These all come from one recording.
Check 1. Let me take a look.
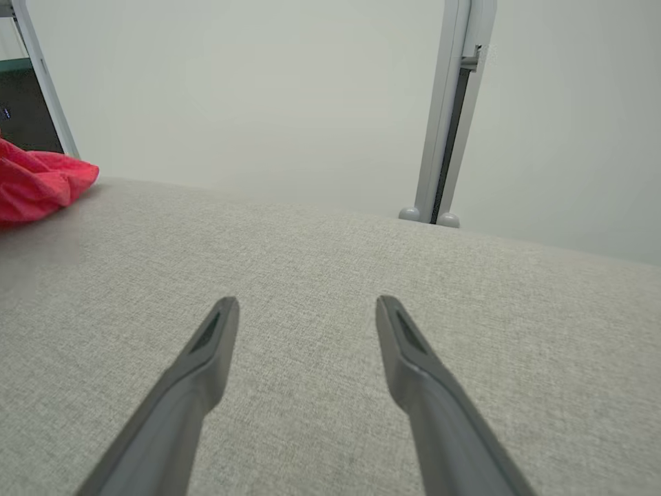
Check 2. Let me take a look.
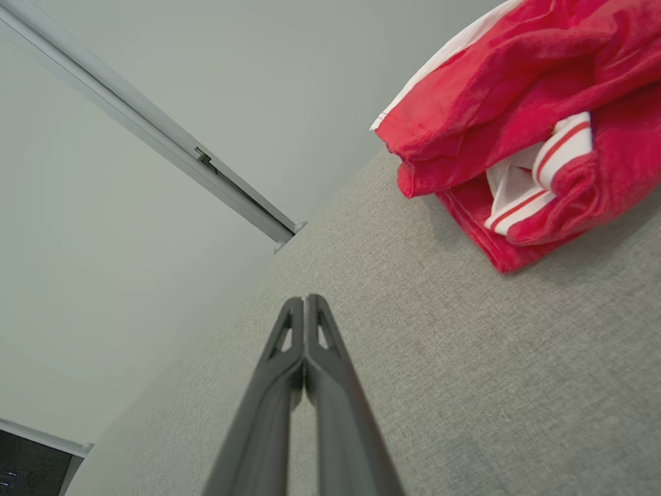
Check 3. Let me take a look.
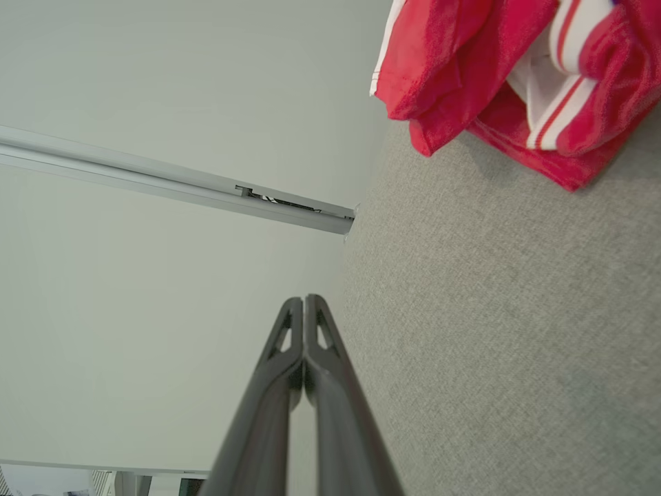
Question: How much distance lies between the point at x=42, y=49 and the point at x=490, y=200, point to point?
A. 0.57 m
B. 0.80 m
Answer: B

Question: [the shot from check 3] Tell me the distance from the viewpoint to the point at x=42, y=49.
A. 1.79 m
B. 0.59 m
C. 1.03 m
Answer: B

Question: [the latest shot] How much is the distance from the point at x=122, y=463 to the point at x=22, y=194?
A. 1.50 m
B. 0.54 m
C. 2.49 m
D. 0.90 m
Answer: D

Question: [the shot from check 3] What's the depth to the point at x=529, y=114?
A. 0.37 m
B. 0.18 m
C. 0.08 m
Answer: B

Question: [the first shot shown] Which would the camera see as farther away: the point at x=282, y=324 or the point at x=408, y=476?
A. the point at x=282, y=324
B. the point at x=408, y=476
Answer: A

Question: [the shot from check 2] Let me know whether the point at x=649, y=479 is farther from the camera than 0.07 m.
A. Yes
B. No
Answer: A

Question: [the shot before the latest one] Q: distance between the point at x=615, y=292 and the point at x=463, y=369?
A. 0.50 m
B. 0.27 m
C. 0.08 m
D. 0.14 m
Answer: C

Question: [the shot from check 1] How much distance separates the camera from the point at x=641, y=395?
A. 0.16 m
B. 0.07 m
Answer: A

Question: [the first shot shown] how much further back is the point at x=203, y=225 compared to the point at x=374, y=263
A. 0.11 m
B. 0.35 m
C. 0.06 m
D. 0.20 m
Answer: C

